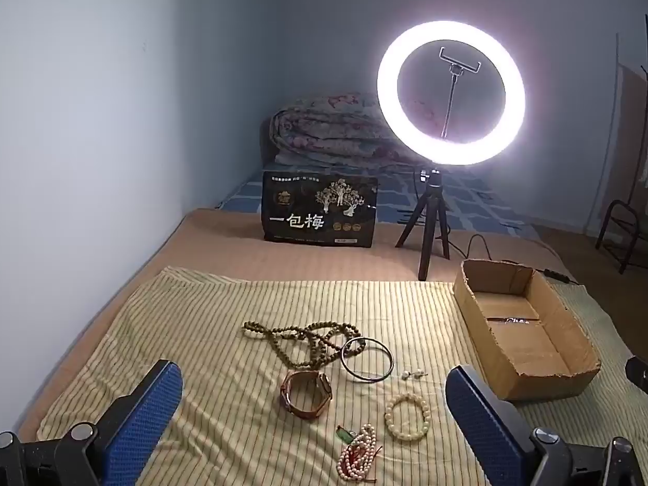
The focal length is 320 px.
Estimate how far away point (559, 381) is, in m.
0.28
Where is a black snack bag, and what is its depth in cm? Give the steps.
Location: (305, 207)
Edge pixels: (261, 205), (375, 212)
Size in the image = √((375 - 261)² + (212 - 205)²) = 114 px
Physical size ≈ 23.2 cm
Distance from the camera = focal length × physical size / size in the image = 320 × 23.2 / 114 = 65.1 cm
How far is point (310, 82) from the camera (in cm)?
146.0
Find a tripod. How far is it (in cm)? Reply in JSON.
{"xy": [432, 200], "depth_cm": 55.1}
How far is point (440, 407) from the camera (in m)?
0.33
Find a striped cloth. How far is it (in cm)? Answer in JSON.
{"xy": [238, 474], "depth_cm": 26.6}
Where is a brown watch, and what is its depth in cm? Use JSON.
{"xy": [302, 376], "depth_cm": 36.6}
